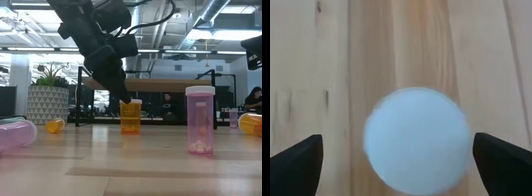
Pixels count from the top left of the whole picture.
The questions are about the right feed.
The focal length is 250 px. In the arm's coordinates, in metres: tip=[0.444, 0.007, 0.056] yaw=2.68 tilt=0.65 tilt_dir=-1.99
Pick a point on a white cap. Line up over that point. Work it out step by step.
White cap: pixel (417, 140)
Where the gripper would land: (398, 145)
Gap right in the image: about 0.008 m
Gap up in the image: about 0.000 m
Image right, in the arm's axes = (cos(yaw), sin(yaw)) = (cos(2.68), sin(2.68)) = (-0.895, 0.445)
Image up, in the arm's axes = (-sin(yaw), cos(yaw)) = (-0.445, -0.895)
Move = gap right * image right + gap up * image up = 0.008 * (-0.895, 0.445) + 0.000 * (-0.445, -0.895) = (-0.007, 0.004) m
New position = tip + move = (0.444, 0.007) + (-0.007, 0.004) = (0.437, 0.011) m
Length of the move = sqrt((-0.007)^2 + 0.004^2) = 0.008 m
Lined up already (within 0.02 m)? 0.008 < 0.02, so yes
